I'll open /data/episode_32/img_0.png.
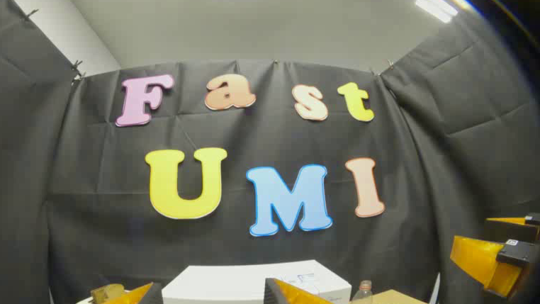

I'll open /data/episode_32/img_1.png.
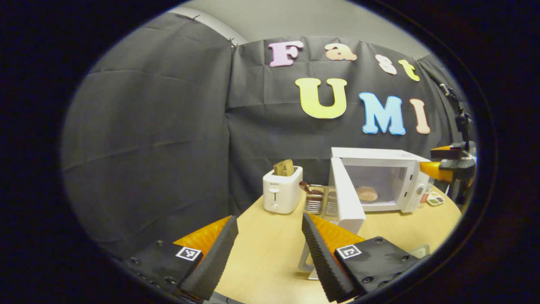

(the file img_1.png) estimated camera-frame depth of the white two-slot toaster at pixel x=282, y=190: 49 cm
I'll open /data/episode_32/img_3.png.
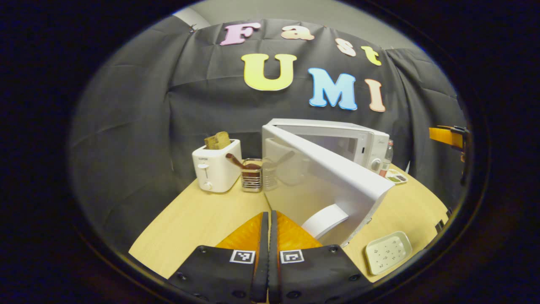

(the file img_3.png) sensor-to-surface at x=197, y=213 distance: 33 cm
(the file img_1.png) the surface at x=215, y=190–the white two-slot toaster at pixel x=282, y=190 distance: 50 cm
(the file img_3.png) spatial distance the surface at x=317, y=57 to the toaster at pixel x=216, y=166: 98 cm
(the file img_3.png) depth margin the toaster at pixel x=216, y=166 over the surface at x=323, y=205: 29 cm
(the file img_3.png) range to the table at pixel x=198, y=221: 30 cm
